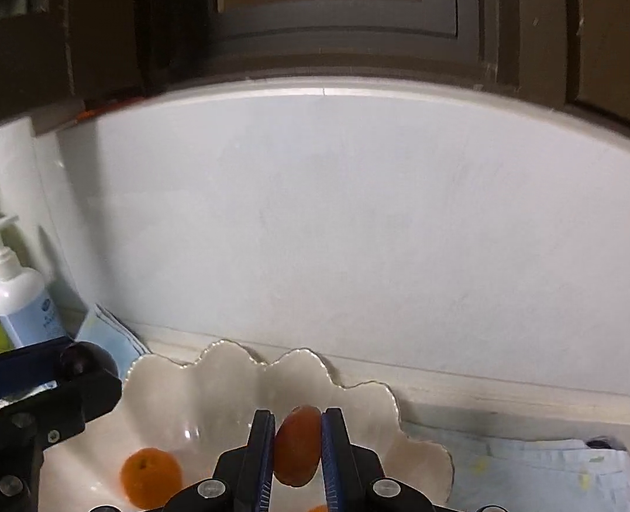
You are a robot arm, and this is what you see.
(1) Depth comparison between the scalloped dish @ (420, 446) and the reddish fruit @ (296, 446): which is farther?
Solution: the scalloped dish
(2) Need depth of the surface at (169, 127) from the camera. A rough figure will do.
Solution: 208 mm
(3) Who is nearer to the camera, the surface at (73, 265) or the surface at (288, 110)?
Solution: the surface at (288, 110)
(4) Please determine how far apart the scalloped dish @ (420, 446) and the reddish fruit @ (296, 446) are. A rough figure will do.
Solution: 122 mm
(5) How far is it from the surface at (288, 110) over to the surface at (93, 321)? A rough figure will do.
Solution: 259 mm
